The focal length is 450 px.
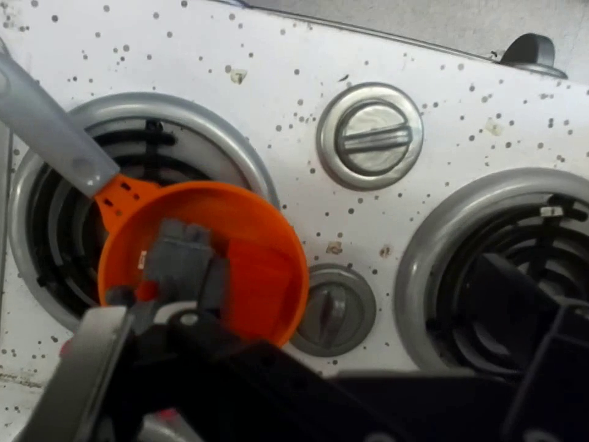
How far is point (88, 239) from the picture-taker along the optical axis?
22.0cm

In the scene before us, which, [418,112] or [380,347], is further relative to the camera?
[380,347]

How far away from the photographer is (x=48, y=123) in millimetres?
164

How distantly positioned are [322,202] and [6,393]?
0.677 feet

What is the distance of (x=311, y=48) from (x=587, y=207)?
165mm

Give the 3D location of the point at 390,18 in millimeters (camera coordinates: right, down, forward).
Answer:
(160, -339, 758)

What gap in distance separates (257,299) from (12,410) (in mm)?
175

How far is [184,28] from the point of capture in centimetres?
21.1

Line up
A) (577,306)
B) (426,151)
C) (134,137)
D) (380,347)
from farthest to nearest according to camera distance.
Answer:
(380,347)
(426,151)
(134,137)
(577,306)

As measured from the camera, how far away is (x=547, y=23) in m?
0.789

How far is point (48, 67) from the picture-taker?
0.209 metres

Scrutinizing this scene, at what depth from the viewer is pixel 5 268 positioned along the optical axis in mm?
233

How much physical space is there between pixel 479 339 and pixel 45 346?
0.235 meters

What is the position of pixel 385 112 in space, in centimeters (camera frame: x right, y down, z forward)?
(4.4, -5.2, 21.9)

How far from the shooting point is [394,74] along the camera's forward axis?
0.225 m

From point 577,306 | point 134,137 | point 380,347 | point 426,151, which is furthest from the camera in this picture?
point 380,347

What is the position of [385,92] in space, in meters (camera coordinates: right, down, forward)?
(0.044, -0.063, 0.221)

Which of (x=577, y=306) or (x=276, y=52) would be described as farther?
(x=276, y=52)

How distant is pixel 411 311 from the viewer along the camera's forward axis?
24.3 centimetres

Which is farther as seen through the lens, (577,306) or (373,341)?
(373,341)

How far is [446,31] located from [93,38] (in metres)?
0.706

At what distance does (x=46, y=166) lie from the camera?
0.210 meters

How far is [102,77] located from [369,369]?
21.1cm
